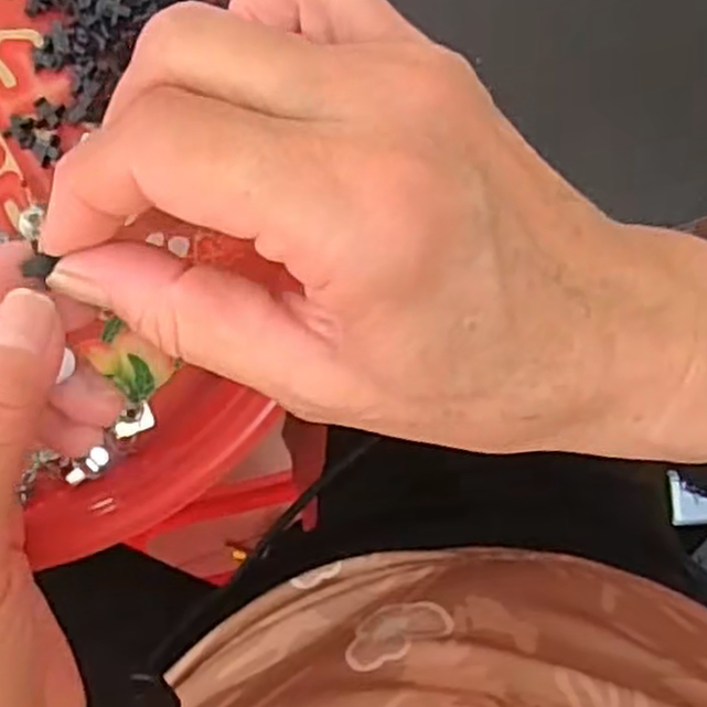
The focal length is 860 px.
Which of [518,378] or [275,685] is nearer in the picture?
[518,378]

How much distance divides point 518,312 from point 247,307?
0.172 feet

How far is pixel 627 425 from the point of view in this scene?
0.184 meters

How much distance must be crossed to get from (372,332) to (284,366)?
0.027 meters

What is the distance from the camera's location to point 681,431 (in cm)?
18.6

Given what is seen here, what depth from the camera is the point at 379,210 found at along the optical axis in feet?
0.449

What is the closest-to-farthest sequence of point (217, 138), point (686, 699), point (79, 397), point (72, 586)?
point (217, 138) < point (79, 397) < point (686, 699) < point (72, 586)

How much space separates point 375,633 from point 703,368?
0.582 ft

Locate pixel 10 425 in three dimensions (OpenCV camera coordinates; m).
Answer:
(-0.069, 0.015, 0.168)

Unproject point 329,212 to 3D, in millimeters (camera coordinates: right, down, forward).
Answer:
(-4, -23, 138)

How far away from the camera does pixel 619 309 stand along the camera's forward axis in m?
0.176

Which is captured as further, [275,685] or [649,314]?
[275,685]

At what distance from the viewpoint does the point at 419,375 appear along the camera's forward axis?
6.26 inches

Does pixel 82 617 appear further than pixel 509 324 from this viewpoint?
Yes

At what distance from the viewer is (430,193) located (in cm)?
14.0

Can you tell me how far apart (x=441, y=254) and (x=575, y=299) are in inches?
1.44

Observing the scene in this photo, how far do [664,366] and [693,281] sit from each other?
0.84 inches

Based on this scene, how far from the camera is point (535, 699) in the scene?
0.291 m

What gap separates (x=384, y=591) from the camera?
0.352 m

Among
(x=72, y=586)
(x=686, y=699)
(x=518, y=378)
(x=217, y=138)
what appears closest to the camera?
(x=217, y=138)

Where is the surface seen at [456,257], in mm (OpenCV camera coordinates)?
(17, -16, 147)

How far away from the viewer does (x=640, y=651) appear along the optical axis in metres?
0.318
